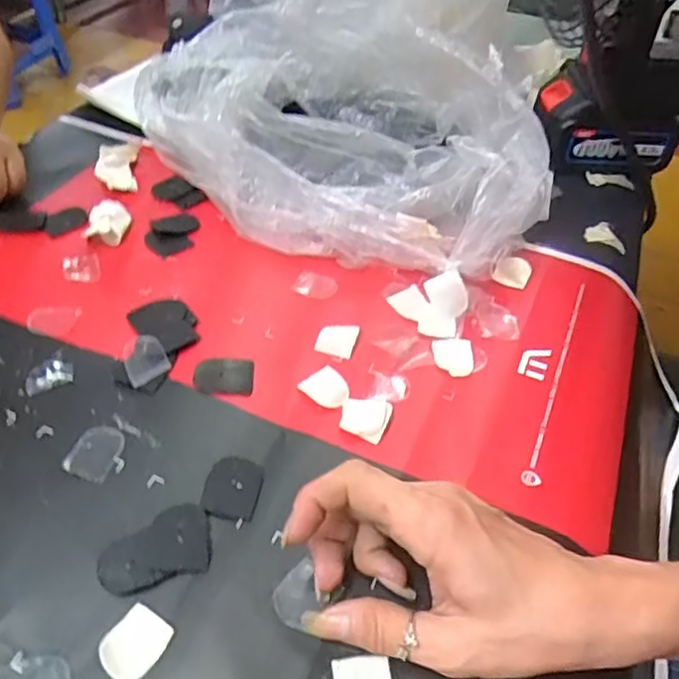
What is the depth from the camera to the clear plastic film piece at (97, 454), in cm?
34.1
